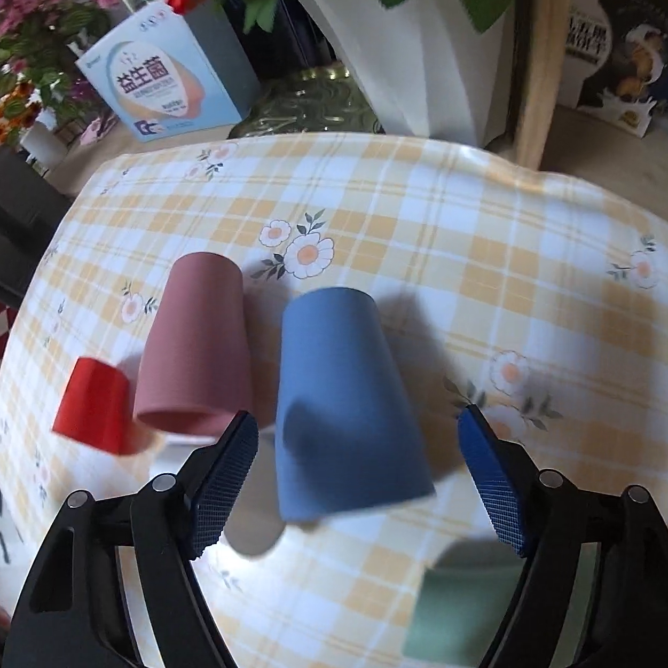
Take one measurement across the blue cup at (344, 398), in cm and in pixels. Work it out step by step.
True span ≈ 5.7 cm
Opposite edges: (276, 413), (403, 387)
Span in the image = √((403 - 276)² + (413 - 387)²) = 130 px
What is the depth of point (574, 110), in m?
0.28
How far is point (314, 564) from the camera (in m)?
0.16
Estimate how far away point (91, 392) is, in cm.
18.4
